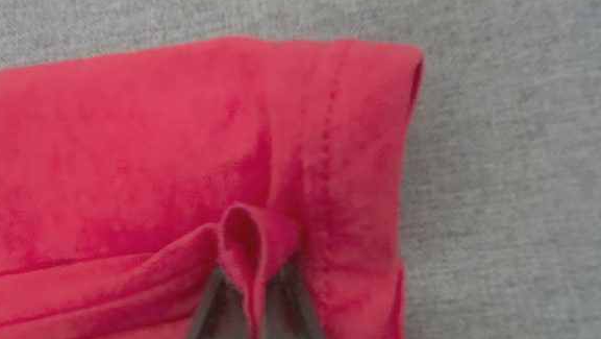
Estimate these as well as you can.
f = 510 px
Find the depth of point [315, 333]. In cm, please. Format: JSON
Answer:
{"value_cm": 7.6}
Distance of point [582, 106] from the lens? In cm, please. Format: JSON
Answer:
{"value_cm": 10.4}
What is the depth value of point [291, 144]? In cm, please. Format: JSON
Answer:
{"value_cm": 8.8}
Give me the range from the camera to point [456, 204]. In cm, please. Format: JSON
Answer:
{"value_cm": 10.1}
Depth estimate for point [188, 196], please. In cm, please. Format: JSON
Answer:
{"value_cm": 9.1}
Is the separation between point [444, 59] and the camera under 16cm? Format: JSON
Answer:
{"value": true}
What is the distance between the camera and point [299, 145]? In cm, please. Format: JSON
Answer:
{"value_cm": 8.7}
